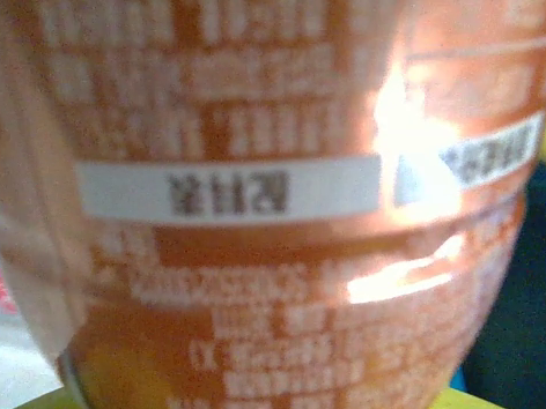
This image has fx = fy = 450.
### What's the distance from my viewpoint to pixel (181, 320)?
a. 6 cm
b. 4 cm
b.

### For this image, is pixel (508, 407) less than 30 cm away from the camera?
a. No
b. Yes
a.

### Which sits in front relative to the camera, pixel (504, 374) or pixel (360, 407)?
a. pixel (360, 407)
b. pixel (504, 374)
a.

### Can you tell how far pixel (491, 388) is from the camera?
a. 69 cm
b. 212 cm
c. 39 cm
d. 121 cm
a.

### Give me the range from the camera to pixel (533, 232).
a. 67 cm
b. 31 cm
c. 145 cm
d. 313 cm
a.

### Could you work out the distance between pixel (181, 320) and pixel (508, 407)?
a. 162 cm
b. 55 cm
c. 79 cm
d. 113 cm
c.

